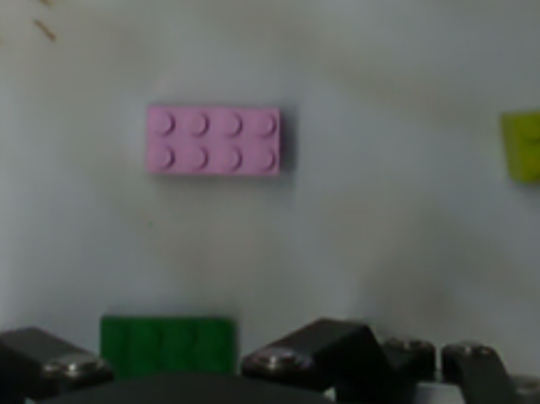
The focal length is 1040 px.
the green brick seen at (151, 345) depth (from camera) (mm)	250
the pink brick seen at (206, 139) observed depth (mm)	247
the pink brick seen at (206, 139) overall length (mm)	32
the pink brick seen at (206, 139) measured width (mm)	16
